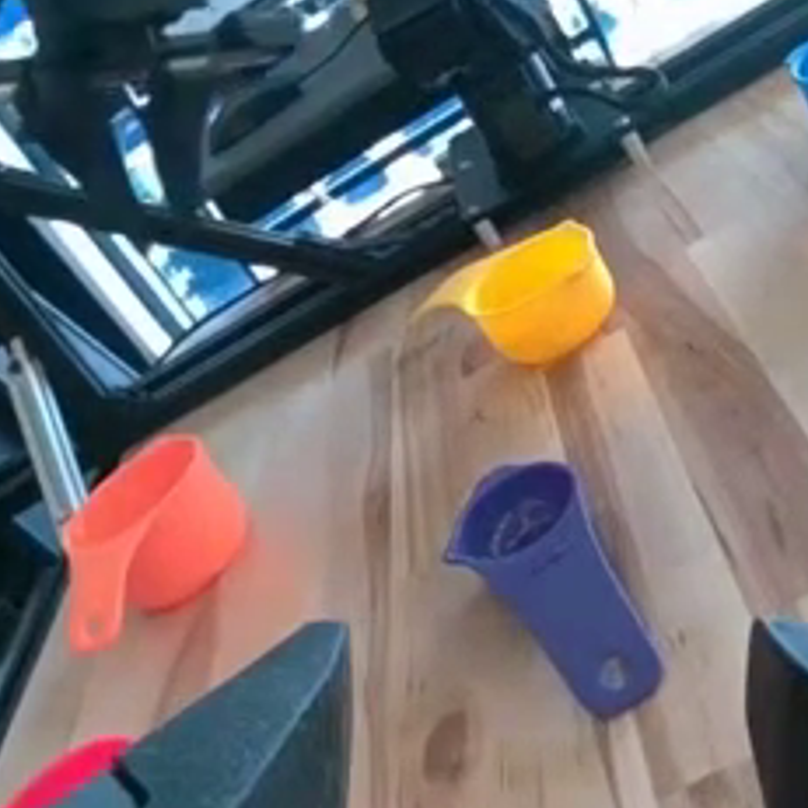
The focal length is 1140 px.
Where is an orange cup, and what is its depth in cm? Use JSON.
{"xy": [159, 526], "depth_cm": 55.9}
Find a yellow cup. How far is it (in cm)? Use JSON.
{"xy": [529, 292], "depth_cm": 58.4}
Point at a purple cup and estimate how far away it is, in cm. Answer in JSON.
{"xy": [522, 540], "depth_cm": 43.8}
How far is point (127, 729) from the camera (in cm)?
50.5
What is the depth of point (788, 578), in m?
0.355
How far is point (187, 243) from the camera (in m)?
0.732
